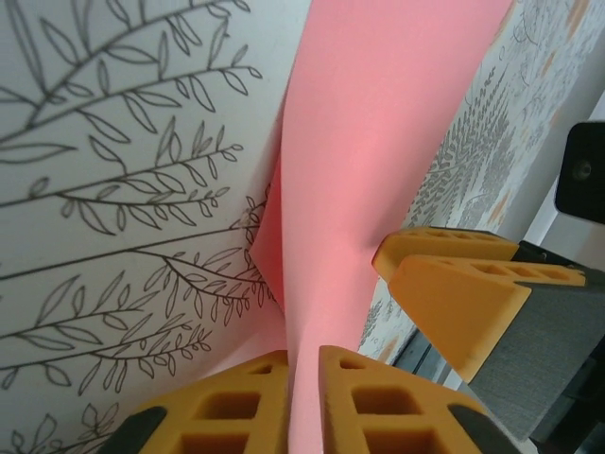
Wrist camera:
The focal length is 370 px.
How far is it from the fingertips to the pink paper at 385,68 (cm)? No need to be exact. Write numbers in words. Answer: Eight centimetres.
